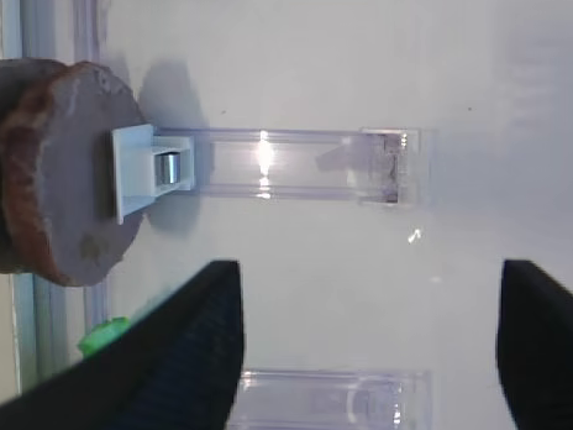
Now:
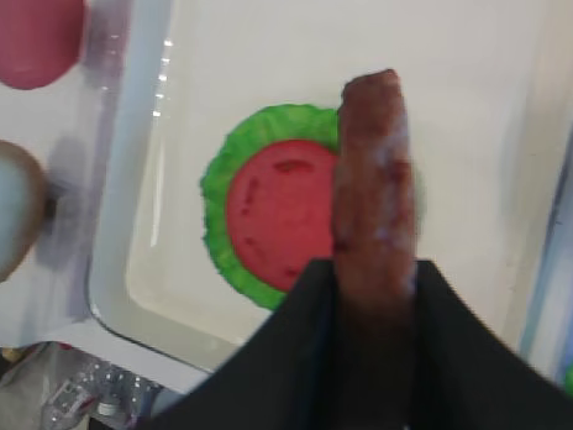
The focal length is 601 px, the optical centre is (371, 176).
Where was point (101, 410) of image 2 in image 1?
out of view
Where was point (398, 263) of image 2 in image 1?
moved
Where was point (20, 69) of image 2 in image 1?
out of view
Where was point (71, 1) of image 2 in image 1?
out of view
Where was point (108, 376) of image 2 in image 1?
out of view
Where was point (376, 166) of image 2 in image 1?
moved
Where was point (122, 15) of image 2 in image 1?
out of view
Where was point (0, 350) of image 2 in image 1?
out of view
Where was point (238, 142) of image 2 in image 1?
out of view
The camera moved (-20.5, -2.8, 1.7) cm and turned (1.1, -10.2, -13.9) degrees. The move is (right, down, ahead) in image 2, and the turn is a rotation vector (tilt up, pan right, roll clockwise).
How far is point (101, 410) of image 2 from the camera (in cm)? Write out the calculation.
In image 1: out of view, so can't triangulate
Depth by eye ≈ 41.7 cm
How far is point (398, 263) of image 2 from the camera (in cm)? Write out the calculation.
In image 1: it moved, so can't triangulate
Depth by eye ≈ 9.9 cm
